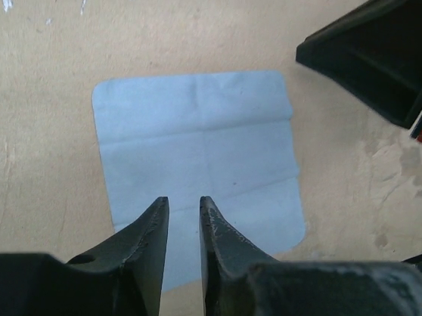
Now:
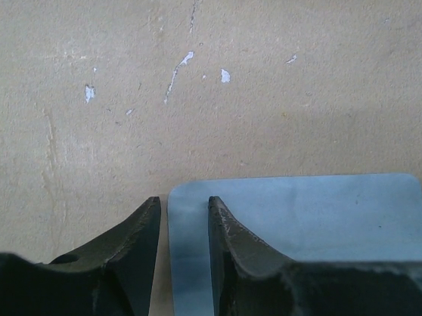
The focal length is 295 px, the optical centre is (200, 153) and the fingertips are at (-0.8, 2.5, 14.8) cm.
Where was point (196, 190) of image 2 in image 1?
[116, 88]
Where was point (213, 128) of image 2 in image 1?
[125, 36]
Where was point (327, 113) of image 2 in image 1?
[214, 25]
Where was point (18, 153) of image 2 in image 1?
out of view
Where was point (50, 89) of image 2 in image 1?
out of view
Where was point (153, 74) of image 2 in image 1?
out of view
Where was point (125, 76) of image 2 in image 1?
out of view
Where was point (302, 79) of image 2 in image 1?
out of view
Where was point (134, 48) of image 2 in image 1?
out of view
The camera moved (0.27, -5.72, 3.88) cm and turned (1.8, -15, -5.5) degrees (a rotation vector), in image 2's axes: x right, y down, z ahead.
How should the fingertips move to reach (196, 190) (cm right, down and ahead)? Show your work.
In image 1: (116, 88)
Lens distortion: small
Without the rotation = (116, 88) rotated by (-1.8, 15, 5.5) degrees = (201, 96)
Disparity in y = 96 - 190 = -94 px
Pixels from centre = 96 - 153 = -57 px
Depth = (focal length * move down - pixels from centre * move ahead) / disparity = (295 * (-5.72) - (-57) * 3.88) / (-94) = (-1687.4 - (-221.16)) / (-94) = -1466.24 / (-94) = 15.6 cm
Right of the camera = (x - centre x) * depth / focal length = (196 - 200) * 15.6 / 295 = -0.2 cm
Down from the camera = (y - centre y) * depth / focal length = (190 - 153) * 15.6 / 295 = 2.0 cm
From the fingertips = (right, down, depth) - fingertips = (-0.2, 2.0, 15.6) - (-0.8, 2.5, 14.8) = (0.6, -0.5, 0.8) cm
Between the fingers? maybe
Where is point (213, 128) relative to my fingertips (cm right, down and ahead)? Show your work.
In image 1: (125, 36)
Lens distortion: small
Without the rotation = (125, 36) rotated by (-1.8, 15, 5.5) degrees = (215, 47)
Disparity in y = 47 - 128 = -81 px
Pixels from centre = 47 - 153 = -106 px
Depth = (focal length * move down - pixels from centre * move ahead) / disparity = (295 * (-5.72) - (-106) * 3.88) / (-81) = (-1687.4 - (-411.28)) / (-81) = -1276.12 / (-81) = 15.8 cm
Right of the camera = (x - centre x) * depth / focal length = (213 - 200) * 15.8 / 295 = 0.7 cm
Down from the camera = (y - centre y) * depth / focal length = (128 - 153) * 15.8 / 295 = -1.3 cm
From the fingertips = (right, down, depth) - fingertips = (0.7, -1.3, 15.8) - (-0.8, 2.5, 14.8) = (1.5, -3.8, 1.0) cm
Between the fingers? no
